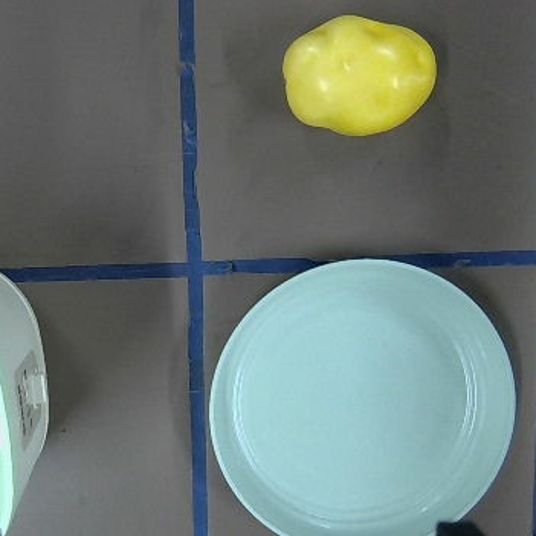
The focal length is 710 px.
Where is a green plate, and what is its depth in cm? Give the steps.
Location: (364, 394)
Opposite edges: (234, 490), (490, 323)
Size in pixels = sqrt((490 - 234)^2 + (490 - 323)^2) = 306 px
True size ≈ 20.3 cm
Depth = focal length * true size / size in pixels = 710 * 20.3 / 306 = 47.1 cm
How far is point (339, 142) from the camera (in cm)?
47.1
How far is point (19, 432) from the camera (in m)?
0.349
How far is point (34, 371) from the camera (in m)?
0.412
